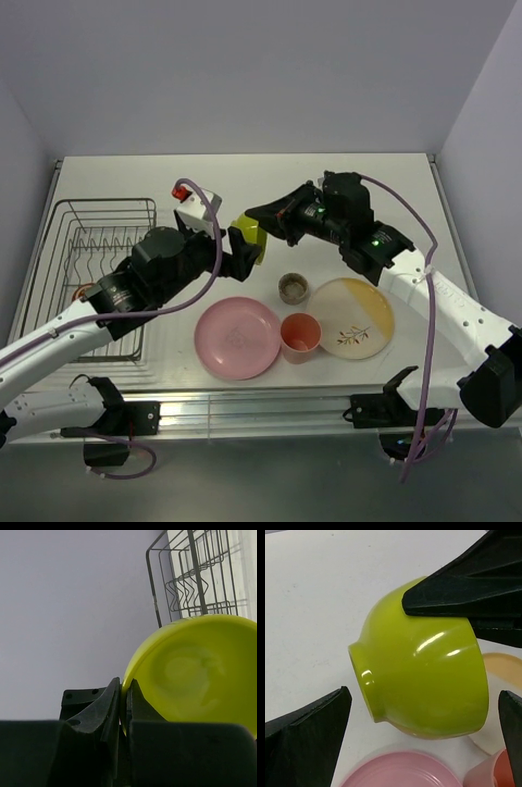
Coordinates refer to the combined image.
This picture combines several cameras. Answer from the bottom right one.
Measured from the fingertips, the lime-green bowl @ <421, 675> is 18 mm away.
